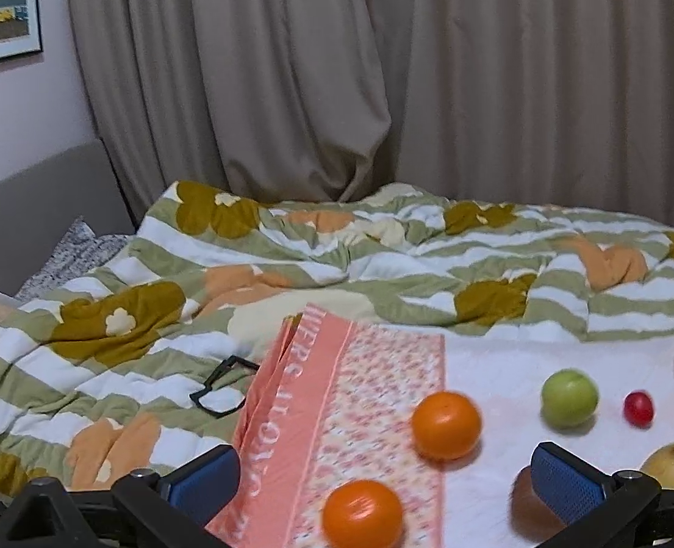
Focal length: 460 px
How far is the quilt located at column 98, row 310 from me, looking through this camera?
92.1 cm
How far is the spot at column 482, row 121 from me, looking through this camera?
140.5 cm
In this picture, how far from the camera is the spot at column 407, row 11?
126.1 cm
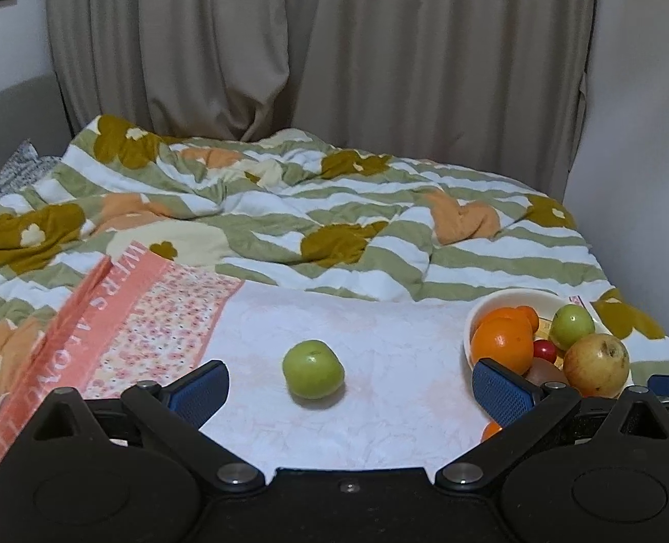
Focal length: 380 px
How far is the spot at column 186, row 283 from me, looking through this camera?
46.0 cm
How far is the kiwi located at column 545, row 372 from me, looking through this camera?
30.1 cm
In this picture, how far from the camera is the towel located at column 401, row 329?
40.5 cm
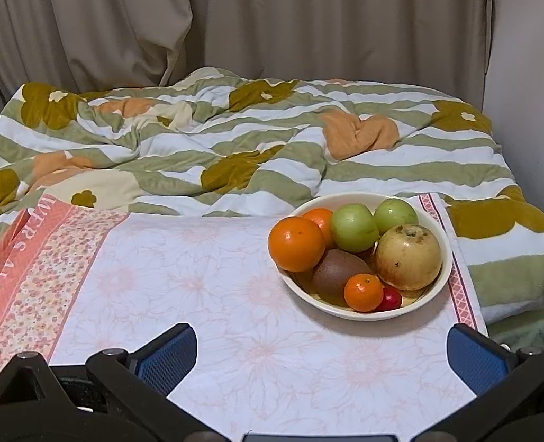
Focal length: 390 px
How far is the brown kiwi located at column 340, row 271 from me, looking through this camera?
39.3 cm
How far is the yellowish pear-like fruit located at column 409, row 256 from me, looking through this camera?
37.5 cm
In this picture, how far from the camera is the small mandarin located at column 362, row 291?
35.4 cm
